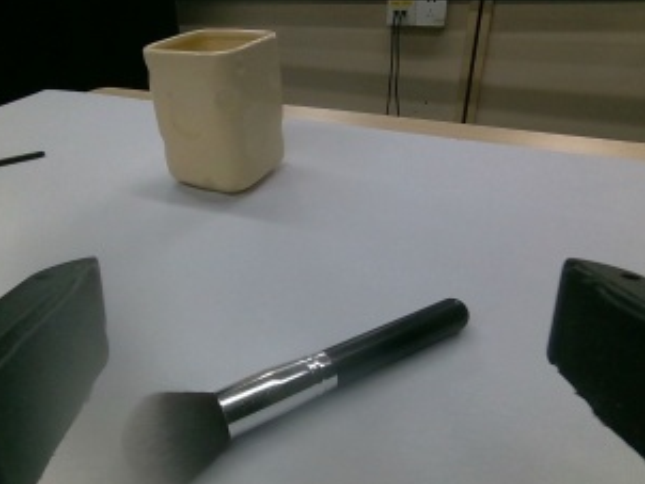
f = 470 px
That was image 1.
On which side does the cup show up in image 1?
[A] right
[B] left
B
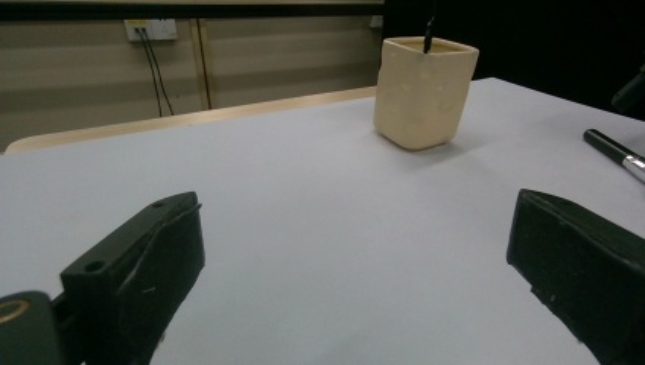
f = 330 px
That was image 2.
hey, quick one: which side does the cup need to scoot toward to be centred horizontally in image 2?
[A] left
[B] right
A
